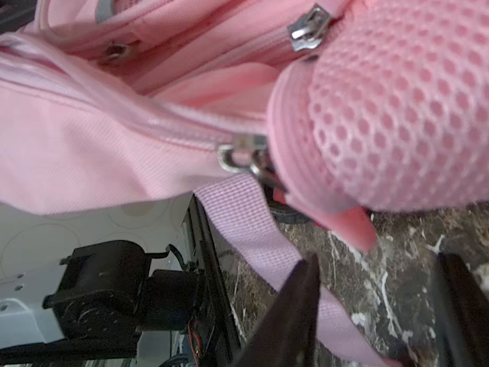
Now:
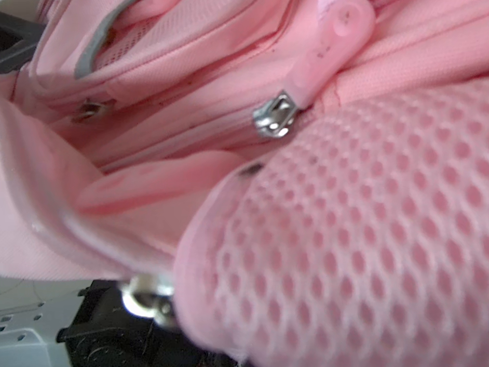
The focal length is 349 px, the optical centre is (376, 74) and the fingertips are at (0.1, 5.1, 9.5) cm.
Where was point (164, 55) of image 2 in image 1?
out of view
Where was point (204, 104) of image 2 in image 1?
[233, 32]
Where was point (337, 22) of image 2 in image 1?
out of view
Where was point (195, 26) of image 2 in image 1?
out of view
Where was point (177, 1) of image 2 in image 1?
out of view
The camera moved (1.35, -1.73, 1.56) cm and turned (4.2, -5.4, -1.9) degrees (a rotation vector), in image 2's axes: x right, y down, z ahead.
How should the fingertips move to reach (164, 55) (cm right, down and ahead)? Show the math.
Match in image 1: out of view, so can't triangulate
Depth ≈ 12.7 cm
Right of the camera = (x - centre x) × depth / focal length = (164 - 376) × 12.7 / 349 = -7.7 cm
Down from the camera = (y - centre y) × depth / focal length = (55 - 74) × 12.7 / 349 = -0.7 cm
Offset = (right, down, depth) - fingertips = (-7.7, -0.7, 12.7) - (0.1, 5.1, 9.5) = (-7.8, -5.8, 3.2) cm
Between the fingers? no
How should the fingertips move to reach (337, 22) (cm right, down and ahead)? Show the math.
Match in image 1: out of view, so can't triangulate
Depth ≈ 8.8 cm
Right of the camera = (x - centre x) × depth / focal length = (337 - 376) × 8.8 / 349 = -1.0 cm
Down from the camera = (y - centre y) × depth / focal length = (22 - 74) × 8.8 / 349 = -1.3 cm
Offset = (right, down, depth) - fingertips = (-1.0, -1.3, 8.8) - (0.1, 5.1, 9.5) = (-1.1, -6.4, -0.7) cm
Between the fingers? no
